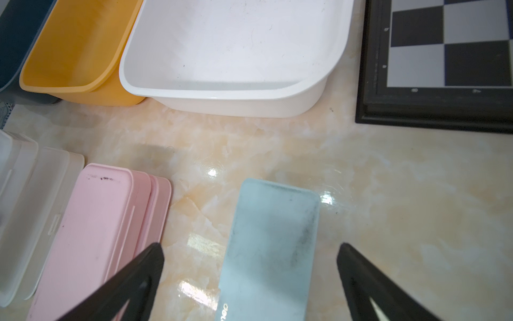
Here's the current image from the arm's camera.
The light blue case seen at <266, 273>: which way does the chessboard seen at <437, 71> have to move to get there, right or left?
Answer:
Left.
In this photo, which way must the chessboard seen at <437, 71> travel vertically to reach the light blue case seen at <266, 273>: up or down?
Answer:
Down.
